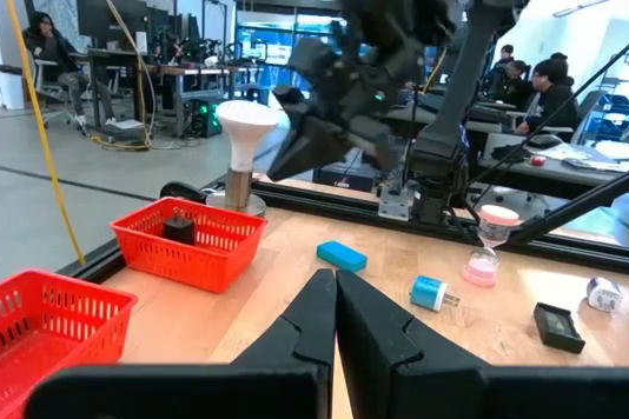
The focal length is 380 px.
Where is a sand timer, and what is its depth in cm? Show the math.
Pixel: (500, 218)
Edges: (477, 283), (502, 207)
Size in the image = sqrt((502 - 477)**2 + (283 - 207)**2) = 80 px
Real size ~ 10.2 cm
Distance from the camera = focal length * real size / size in the image = 380 * 10.2 / 80 = 48.4 cm
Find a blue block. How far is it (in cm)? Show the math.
Pixel: (350, 260)
Edges: (319, 245), (365, 268)
Size in the image = sqrt((365 - 319)**2 + (268 - 245)**2) = 51 px
Real size ~ 6.7 cm
Distance from the camera = focal length * real size / size in the image = 380 * 6.7 / 51 = 49.9 cm
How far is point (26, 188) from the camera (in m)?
2.725
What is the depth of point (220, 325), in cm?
37.1
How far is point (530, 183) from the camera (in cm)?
89.5
